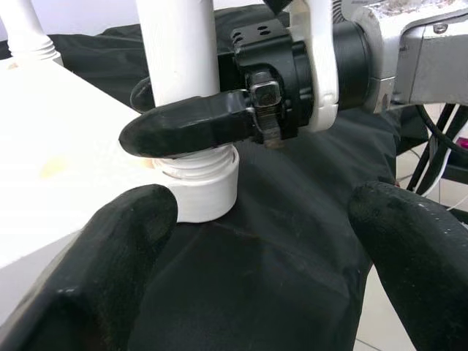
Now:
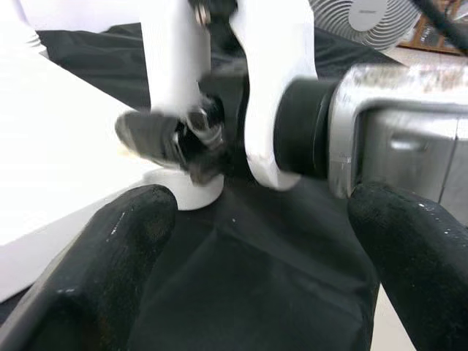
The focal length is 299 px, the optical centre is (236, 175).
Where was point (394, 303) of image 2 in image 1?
on the gripper
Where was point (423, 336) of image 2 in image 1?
on the gripper
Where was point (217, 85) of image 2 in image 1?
moved
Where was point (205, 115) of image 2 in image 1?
moved
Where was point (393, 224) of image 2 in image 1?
on the gripper
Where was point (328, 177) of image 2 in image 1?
moved
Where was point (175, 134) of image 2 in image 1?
moved
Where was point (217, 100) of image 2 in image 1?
moved
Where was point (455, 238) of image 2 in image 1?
on the gripper
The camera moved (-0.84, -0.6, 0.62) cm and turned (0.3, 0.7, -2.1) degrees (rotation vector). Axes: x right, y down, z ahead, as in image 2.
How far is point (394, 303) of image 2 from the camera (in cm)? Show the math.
Same point in image 1: it moves with the camera, so can't triangulate
Depth by eye ≈ 7.9 cm
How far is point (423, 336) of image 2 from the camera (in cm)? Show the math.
Same point in image 1: it moves with the camera, so can't triangulate
Depth by eye ≈ 6.7 cm
